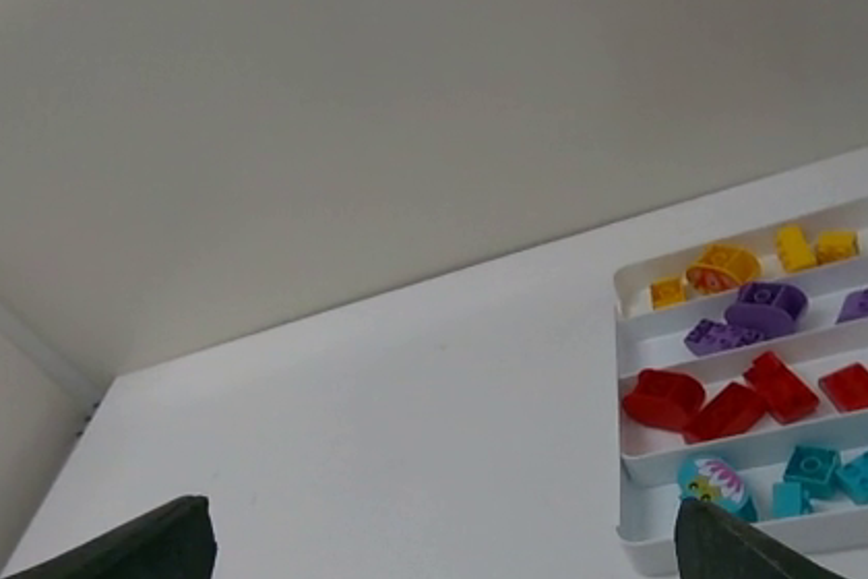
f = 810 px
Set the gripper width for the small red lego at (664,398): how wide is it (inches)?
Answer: About 2.2 in.
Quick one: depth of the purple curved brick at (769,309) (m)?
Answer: About 0.686 m.
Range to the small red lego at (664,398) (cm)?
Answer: About 67.1 cm.
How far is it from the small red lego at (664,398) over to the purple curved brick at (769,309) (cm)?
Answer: About 12.1 cm.
